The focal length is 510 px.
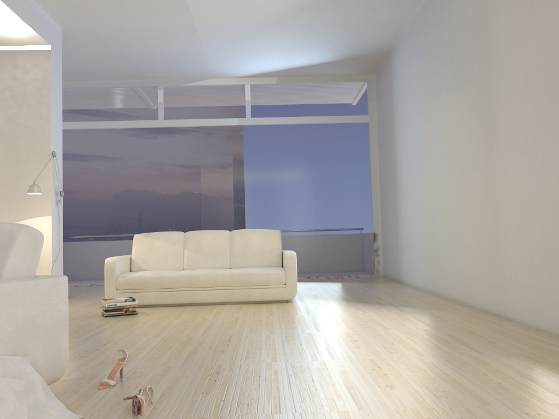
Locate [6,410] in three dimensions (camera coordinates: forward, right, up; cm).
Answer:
(186, -99, -73)

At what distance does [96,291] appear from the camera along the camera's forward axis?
306 inches

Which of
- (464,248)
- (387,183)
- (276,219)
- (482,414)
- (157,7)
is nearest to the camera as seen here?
(482,414)

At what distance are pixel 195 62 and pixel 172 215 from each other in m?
7.11

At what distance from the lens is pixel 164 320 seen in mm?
4789

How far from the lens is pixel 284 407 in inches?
88.1

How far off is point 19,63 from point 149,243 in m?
2.78

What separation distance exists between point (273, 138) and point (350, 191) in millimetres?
1663

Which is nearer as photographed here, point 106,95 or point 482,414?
point 482,414

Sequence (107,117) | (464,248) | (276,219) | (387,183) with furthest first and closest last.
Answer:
1. (107,117)
2. (276,219)
3. (387,183)
4. (464,248)

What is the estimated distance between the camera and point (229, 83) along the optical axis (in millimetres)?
9080

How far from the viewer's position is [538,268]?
3805 mm

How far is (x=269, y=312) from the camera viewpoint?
5073 millimetres

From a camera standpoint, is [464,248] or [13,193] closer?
[464,248]

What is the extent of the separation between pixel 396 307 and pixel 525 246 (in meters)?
1.58

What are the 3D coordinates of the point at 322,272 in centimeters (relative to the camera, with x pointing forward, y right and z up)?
(897, 74, -110)

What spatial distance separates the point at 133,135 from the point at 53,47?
24.8 ft

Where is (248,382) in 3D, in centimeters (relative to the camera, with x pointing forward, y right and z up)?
(263, -16, -89)

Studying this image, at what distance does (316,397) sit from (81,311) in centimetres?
401

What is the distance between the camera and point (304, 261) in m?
8.97

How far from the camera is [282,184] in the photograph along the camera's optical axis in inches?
356

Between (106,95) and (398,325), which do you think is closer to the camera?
(398,325)

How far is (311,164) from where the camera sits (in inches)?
357
